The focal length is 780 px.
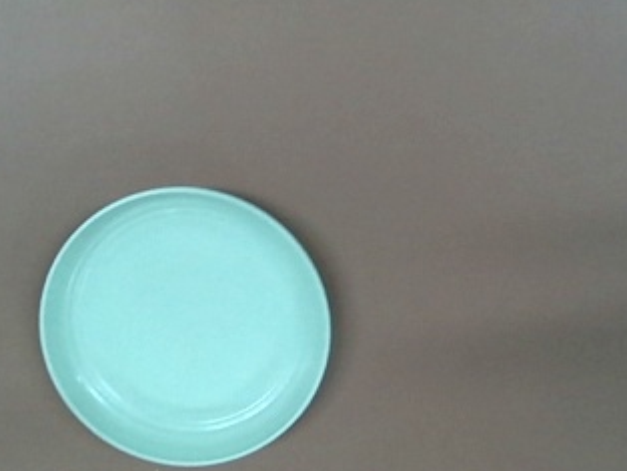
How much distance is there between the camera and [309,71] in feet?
1.703

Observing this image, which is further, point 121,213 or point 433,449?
point 433,449

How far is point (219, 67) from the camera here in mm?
518

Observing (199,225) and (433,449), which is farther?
(433,449)

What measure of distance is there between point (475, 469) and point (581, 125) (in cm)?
26.0

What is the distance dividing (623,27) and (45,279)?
1.414ft

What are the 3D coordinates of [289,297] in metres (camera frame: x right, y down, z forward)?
(-0.017, 0.043, 0.539)

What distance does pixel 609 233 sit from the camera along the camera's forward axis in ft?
1.775

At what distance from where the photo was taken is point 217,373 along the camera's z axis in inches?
21.83

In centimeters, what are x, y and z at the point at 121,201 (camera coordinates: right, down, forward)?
(-12.7, -2.2, 50.9)

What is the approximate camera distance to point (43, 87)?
0.520 metres

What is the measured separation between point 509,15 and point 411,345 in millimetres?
235

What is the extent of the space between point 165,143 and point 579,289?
0.306 meters

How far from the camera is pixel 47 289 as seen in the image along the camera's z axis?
0.519m

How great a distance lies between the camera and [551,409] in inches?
22.27

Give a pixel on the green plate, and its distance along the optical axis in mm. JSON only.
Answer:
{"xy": [185, 325], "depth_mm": 548}

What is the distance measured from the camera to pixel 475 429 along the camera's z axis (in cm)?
56.8
